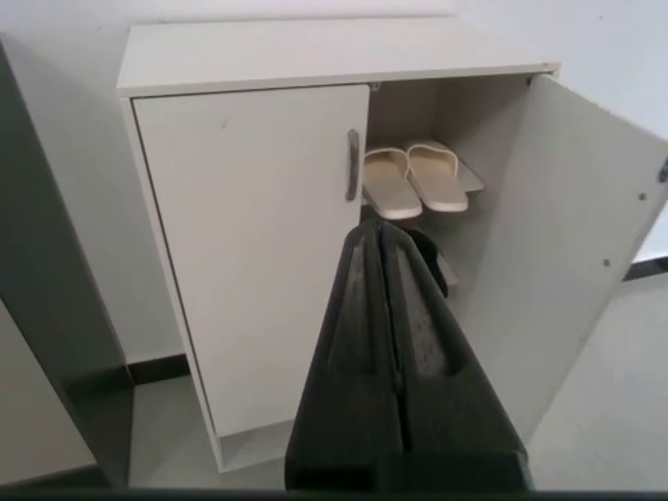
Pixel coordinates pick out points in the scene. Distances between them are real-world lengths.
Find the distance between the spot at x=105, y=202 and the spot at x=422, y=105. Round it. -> 0.53 meters
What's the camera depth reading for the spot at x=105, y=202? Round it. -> Maybe 0.67 meters.
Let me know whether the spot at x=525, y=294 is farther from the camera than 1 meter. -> no
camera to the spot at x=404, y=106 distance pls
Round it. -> Close to 0.78 meters.
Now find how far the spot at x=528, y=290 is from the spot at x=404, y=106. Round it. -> Roughly 0.37 meters.
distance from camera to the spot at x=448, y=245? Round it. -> I'd estimate 0.88 meters.
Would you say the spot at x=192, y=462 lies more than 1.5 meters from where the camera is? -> no
